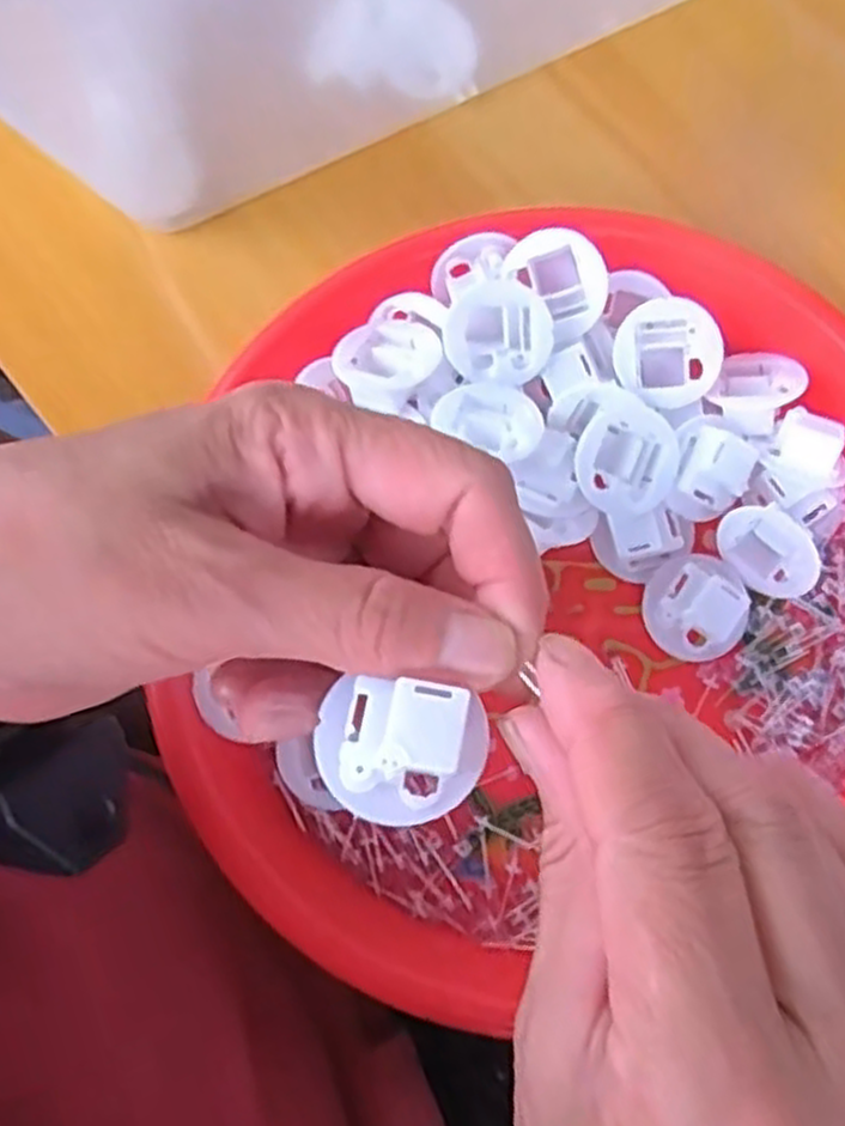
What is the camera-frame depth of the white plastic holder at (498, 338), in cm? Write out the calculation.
Edge pixels: (442, 332), (553, 332)
Real span across the view ≈ 3.4 cm
Span in the image = 553 - 442 = 111 px
Focal length ≈ 940 px
Distance from the camera = focal length · real span / span in the image = 940 · 3.4 / 111 = 28.8 cm
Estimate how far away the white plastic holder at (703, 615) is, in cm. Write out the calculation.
Edge pixels: (641, 606), (750, 606)
Real span across the view ≈ 3.4 cm
Span in the image = 750 - 641 = 109 px
Distance from the camera = focal length · real span / span in the image = 940 · 3.4 / 109 = 29.3 cm
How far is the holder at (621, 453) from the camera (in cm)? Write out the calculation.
Edge pixels: (625, 393), (625, 514)
Real span across the view ≈ 3.7 cm
Span in the image = 514 - 393 = 121 px
Distance from the camera = focal length · real span / span in the image = 940 · 3.7 / 121 = 28.7 cm
